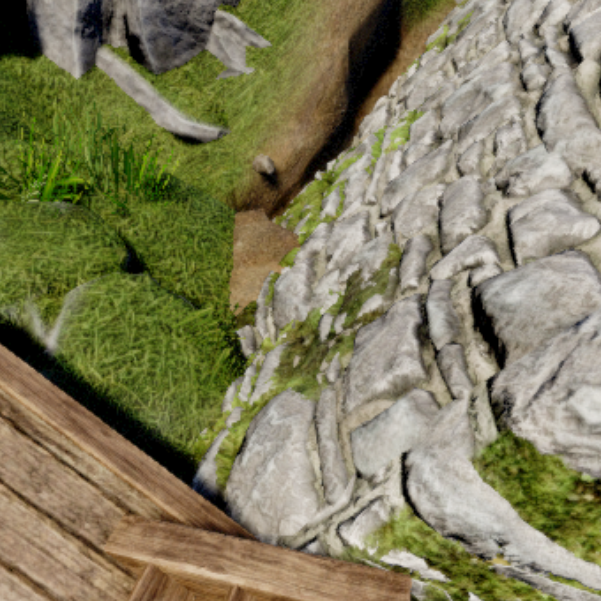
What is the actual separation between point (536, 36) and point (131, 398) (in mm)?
4310

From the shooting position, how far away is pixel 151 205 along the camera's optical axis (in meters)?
4.91

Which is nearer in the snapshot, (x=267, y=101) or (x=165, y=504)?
(x=165, y=504)

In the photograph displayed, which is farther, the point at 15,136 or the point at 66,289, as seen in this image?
the point at 15,136

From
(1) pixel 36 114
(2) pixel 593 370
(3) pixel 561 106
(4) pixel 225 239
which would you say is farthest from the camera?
(1) pixel 36 114

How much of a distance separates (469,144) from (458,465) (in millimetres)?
2578

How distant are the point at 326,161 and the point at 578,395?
5152mm

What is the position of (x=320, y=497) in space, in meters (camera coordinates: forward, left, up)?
(2.49, -0.08, -0.89)

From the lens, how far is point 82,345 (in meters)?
3.53

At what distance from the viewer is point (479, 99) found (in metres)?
4.40

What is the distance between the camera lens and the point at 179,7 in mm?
5677

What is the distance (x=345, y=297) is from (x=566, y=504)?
2.05 meters

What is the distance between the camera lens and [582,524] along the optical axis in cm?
177

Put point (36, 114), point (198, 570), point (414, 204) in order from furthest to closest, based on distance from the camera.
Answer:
point (36, 114)
point (414, 204)
point (198, 570)

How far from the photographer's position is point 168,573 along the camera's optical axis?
6.66 feet

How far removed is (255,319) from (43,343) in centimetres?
160

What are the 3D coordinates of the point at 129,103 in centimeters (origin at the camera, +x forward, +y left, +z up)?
(610, 186, 209)

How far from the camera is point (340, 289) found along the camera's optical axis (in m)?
3.89

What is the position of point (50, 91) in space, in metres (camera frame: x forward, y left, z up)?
(5.91, 2.66, 2.19)

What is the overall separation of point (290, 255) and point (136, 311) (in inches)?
63.1

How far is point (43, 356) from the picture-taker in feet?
11.3

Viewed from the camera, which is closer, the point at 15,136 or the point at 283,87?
the point at 15,136

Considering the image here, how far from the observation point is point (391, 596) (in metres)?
1.91
